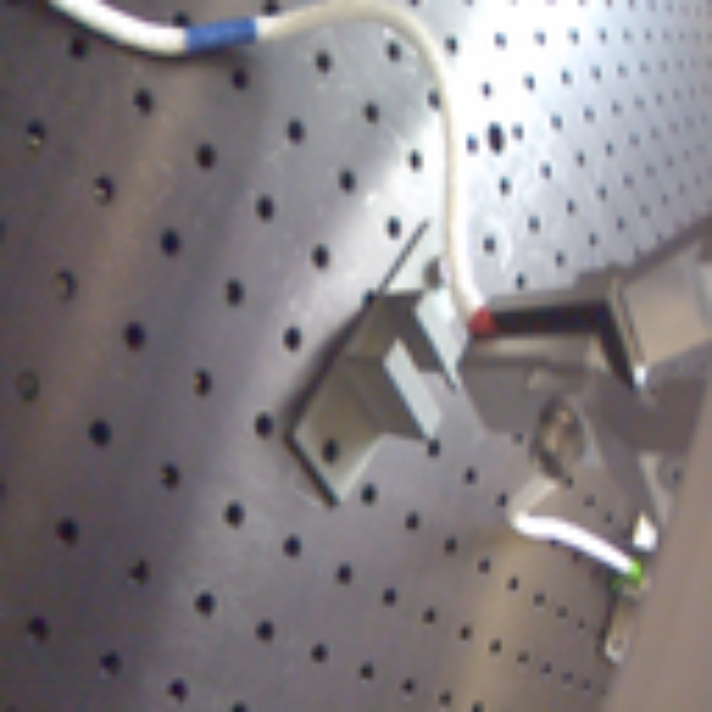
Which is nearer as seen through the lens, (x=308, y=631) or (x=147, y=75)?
(x=147, y=75)

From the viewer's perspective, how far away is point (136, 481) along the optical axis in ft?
0.559

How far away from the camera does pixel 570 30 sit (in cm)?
30.2

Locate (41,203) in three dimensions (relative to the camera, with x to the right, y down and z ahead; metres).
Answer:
(-0.093, -0.034, 0.151)

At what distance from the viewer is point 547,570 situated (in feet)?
0.957

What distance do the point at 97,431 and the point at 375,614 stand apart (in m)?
0.119

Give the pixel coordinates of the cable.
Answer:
[453,197]

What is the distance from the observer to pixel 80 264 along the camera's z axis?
15.9cm

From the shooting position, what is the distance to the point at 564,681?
309 millimetres

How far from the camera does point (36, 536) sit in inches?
5.97

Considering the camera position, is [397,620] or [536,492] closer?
[397,620]

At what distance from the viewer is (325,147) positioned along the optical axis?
208mm

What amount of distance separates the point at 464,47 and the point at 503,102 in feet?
0.098

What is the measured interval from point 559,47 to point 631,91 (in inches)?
3.34

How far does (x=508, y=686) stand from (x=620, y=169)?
0.238m

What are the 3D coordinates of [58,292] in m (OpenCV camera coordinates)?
(-0.101, -0.017, 0.176)

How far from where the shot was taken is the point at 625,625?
0.331m

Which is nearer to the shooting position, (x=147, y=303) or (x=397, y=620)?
(x=147, y=303)

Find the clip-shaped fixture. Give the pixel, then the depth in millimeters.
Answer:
(392, 397), 200 millimeters
